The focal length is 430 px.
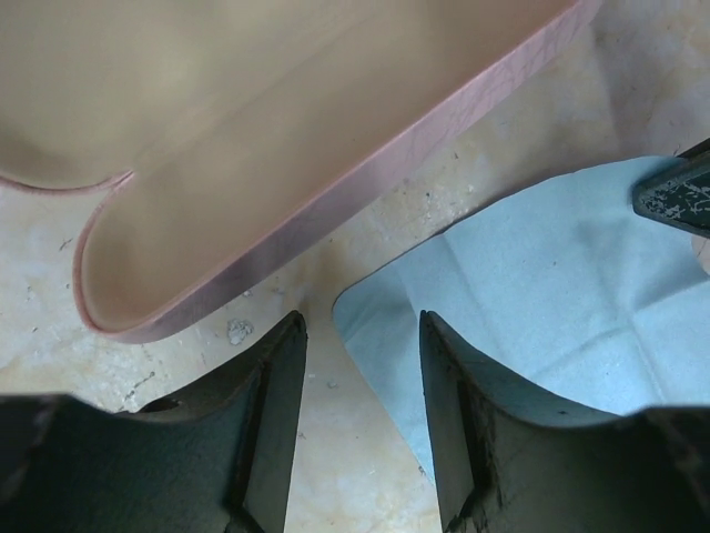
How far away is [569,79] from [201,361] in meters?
0.163

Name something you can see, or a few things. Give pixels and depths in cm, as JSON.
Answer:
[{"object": "light blue cloth", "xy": [544, 289], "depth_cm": 16.4}, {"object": "open pink case", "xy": [333, 200], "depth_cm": 9.7}]

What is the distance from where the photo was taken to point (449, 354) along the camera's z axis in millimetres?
102

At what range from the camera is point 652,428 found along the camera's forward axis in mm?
34

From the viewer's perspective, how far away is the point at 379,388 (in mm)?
161

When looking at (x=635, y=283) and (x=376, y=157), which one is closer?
(x=376, y=157)

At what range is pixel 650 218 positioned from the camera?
0.498ft

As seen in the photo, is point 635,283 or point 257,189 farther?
point 635,283

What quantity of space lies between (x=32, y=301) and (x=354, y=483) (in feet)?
0.426

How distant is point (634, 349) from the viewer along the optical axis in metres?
0.172

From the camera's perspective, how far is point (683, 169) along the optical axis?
13.1cm

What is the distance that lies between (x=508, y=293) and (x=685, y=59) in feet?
0.350

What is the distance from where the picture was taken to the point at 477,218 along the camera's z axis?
0.510ft

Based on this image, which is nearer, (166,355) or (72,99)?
(72,99)

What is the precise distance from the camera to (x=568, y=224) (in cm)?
16.1

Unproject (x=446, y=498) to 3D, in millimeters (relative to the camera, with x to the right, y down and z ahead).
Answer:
(20, 55, 102)

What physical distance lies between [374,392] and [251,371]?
0.256 feet

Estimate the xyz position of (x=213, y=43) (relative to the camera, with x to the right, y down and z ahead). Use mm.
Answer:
(-44, -66, 127)
